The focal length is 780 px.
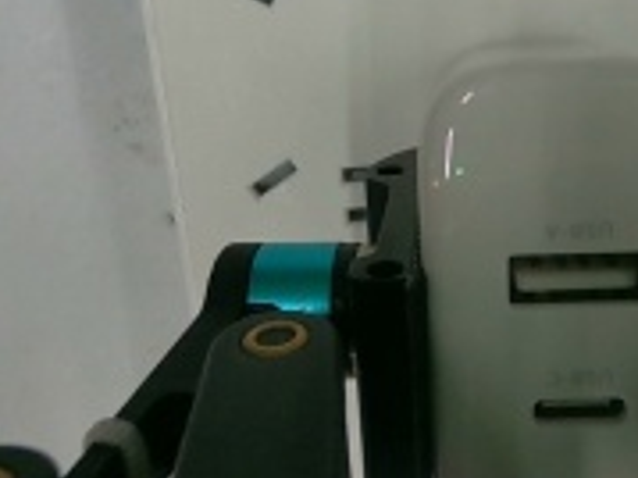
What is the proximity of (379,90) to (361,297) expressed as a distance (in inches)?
1.83

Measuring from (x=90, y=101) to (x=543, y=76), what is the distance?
0.340ft

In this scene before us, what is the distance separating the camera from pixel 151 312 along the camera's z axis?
0.164 meters

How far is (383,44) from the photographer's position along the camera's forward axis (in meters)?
0.113

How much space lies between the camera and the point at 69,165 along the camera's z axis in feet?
0.516

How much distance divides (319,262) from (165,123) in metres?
0.046

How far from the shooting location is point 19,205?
0.529 ft

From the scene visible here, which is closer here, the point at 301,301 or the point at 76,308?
the point at 301,301

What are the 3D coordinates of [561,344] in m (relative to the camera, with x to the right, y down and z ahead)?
(0.024, 0.011, 0.076)

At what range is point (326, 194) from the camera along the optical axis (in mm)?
121

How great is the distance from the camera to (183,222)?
4.96 inches

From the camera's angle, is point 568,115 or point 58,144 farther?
point 58,144

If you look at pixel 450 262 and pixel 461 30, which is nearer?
pixel 450 262

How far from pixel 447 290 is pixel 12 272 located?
0.113m

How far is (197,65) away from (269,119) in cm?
1.3

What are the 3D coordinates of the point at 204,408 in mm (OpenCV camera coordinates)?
(-9, 13, 66)

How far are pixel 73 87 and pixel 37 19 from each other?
1.3cm

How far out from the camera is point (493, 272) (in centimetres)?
7.6

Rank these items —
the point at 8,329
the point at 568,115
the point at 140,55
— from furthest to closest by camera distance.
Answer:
the point at 8,329 → the point at 140,55 → the point at 568,115

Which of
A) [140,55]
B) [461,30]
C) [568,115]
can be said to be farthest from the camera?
[140,55]

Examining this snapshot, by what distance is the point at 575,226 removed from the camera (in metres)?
0.073

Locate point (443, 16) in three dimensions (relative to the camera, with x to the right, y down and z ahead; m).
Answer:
(0.018, -0.033, 0.110)

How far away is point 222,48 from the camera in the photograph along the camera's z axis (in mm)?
117
